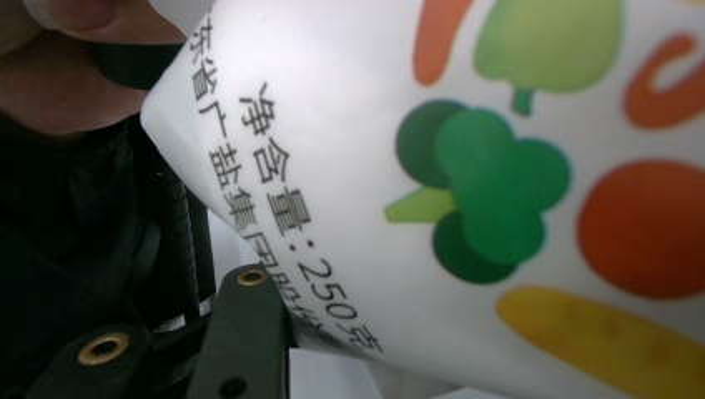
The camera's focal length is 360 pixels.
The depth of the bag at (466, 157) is 46mm.
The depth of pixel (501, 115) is 43mm.
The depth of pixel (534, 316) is 50mm.
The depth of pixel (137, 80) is 112mm.
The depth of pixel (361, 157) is 53mm.
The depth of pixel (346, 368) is 181mm.
